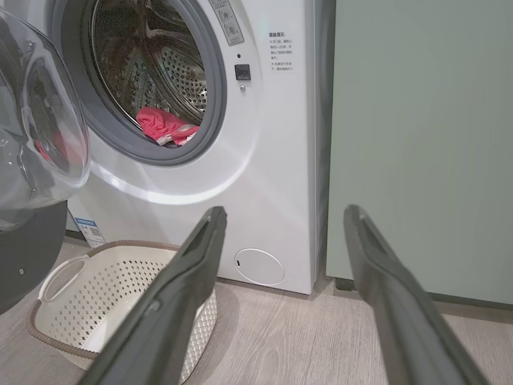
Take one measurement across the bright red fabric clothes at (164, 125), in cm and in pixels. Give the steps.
True size: about 7.6 cm
Endpoints: (157, 143), (171, 113)
Size in the image = sqrt((171 - 157)^2 + (143 - 113)^2) = 33 px
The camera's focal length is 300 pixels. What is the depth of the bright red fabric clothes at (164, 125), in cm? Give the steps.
Distance = focal length * true size / size in the image = 300 * 7.6 / 33 = 69.1 cm
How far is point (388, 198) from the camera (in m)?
0.50
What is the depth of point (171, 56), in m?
0.81
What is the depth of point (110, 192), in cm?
65.9
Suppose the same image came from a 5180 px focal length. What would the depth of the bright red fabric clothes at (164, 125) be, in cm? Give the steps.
Distance = focal length * true size / size in the image = 5180 * 7.6 / 33 = 1193.0 cm
